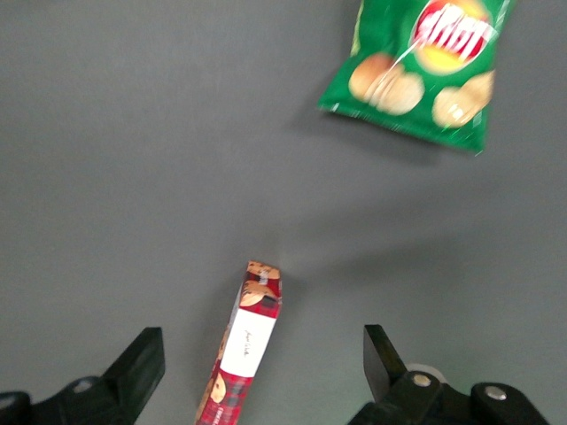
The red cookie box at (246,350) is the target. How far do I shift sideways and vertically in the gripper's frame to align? left: 2.8 centimetres / down: 12.0 centimetres
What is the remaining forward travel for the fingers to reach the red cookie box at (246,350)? 18.1 centimetres
